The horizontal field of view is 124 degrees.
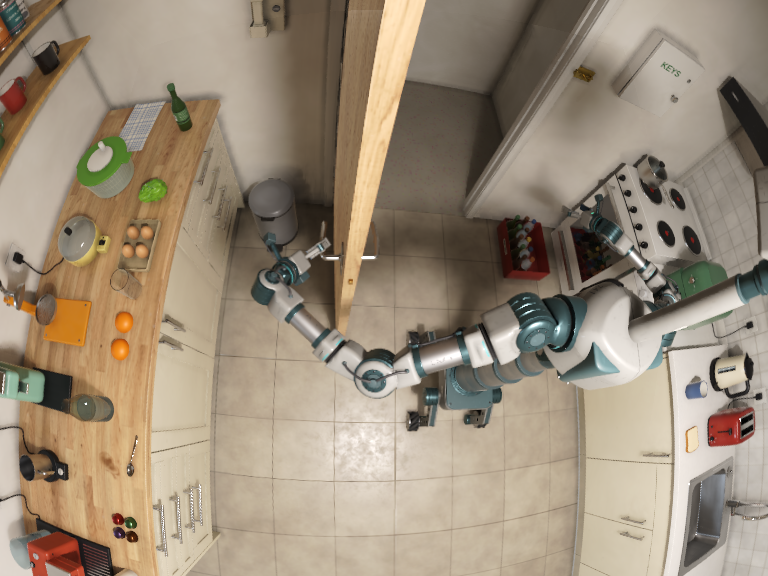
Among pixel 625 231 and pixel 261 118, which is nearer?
pixel 261 118

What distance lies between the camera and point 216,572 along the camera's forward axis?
137.6 cm

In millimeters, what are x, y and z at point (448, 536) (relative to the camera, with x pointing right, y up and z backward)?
(366, -1412, -1647)

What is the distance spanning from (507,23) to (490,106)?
81.9cm

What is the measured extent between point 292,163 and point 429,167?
1057 mm

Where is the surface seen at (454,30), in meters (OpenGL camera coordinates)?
(0.551, 2.012, -2.223)

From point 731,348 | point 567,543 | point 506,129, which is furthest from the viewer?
point 506,129

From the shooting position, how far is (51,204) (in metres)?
0.943

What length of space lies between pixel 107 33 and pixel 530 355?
196.9cm

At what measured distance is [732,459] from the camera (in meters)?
1.079

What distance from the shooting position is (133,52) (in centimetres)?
96.7

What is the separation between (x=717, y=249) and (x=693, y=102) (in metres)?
0.854

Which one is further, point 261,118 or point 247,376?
point 247,376

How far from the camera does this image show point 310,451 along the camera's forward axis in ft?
5.633

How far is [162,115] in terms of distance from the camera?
121.7 cm

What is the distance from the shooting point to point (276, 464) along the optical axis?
1664 mm

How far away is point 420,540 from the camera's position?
1.623 meters

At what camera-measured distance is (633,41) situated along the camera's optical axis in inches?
36.15

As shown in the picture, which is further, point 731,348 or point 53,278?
point 731,348

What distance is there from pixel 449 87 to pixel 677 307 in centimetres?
295.0

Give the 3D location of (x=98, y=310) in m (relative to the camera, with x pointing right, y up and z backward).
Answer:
(-0.968, -0.076, -0.927)

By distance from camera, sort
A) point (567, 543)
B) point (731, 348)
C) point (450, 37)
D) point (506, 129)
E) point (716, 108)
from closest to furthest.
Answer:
1. point (716, 108)
2. point (731, 348)
3. point (567, 543)
4. point (450, 37)
5. point (506, 129)

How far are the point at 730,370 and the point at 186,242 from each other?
2.539 m
